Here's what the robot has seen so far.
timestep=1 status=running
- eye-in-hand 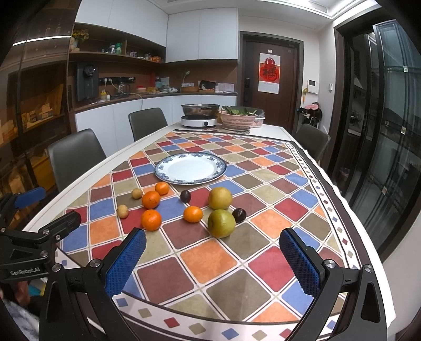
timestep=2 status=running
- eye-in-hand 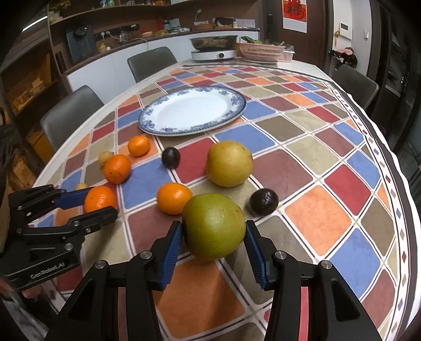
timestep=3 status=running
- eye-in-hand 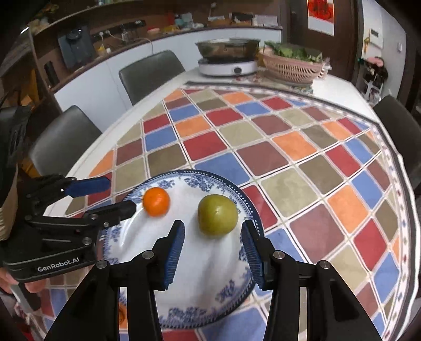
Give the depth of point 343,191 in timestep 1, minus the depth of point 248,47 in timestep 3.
99.3cm
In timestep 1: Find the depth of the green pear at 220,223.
25.3cm
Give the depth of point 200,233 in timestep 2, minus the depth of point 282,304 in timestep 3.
5.2cm
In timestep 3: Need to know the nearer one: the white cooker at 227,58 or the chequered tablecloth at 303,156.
the chequered tablecloth
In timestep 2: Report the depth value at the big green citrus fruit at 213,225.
9.6cm
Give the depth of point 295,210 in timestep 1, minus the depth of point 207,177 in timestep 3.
10.6cm
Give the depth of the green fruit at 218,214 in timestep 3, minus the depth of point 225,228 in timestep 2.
6.7cm
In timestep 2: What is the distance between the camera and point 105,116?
37.1cm
